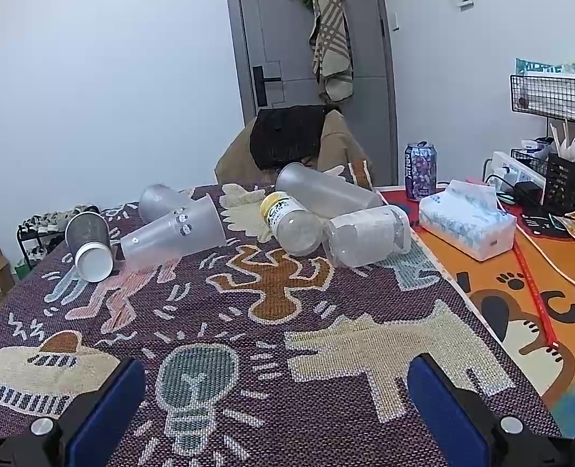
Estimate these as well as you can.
**Question:** Is the spot at 541,277 or the spot at 132,41 the nearer one?
[A] the spot at 132,41
[B] the spot at 541,277
**Answer:** B

**Question:** What's the depth to the spot at 202,95?
[A] 100.2 inches
[B] 147.0 inches
[C] 215.5 inches
[D] 68.3 inches
**Answer:** D

**Question:** The spot at 179,337 vs the spot at 144,177, which is nearer the lens?
[A] the spot at 144,177
[B] the spot at 179,337
**Answer:** B

**Question:** The spot at 57,268 — depth?
[A] 11.7 inches
[B] 7.0 inches
[C] 19.6 inches
[D] 4.2 inches
**Answer:** C

**Question:** Give me the depth of the spot at 424,11.
[A] 80.9 inches
[B] 46.6 inches
**Answer:** B

